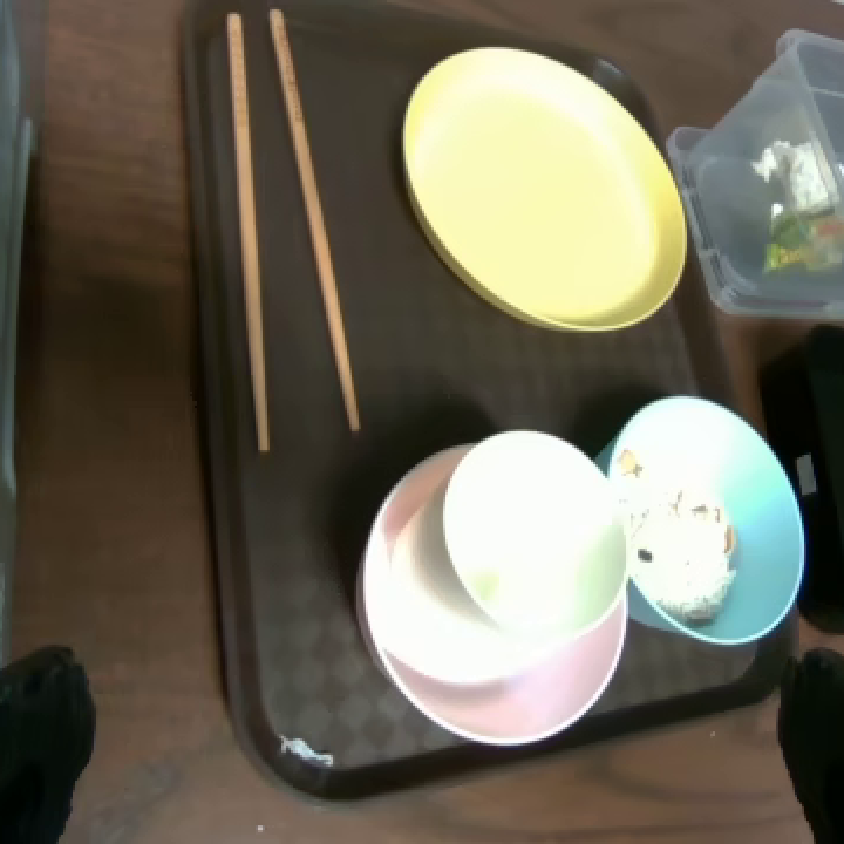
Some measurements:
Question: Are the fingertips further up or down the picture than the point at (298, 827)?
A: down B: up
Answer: B

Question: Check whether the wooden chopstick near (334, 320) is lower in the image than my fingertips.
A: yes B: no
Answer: B

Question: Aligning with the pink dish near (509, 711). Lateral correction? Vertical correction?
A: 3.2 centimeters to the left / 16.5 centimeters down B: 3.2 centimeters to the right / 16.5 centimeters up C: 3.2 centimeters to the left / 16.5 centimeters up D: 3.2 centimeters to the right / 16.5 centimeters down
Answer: D

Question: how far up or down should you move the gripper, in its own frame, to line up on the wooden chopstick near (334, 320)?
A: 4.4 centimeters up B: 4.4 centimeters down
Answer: B

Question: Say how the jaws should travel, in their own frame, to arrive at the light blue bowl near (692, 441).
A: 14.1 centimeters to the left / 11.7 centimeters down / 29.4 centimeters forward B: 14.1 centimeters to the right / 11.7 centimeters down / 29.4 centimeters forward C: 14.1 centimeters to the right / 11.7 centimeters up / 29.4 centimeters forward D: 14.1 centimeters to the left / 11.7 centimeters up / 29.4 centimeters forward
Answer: B

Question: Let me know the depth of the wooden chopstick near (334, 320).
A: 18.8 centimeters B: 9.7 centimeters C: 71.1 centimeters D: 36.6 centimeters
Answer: D

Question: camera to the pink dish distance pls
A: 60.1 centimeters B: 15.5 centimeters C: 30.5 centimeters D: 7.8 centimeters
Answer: C

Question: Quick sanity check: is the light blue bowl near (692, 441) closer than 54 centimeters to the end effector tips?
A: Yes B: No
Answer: A

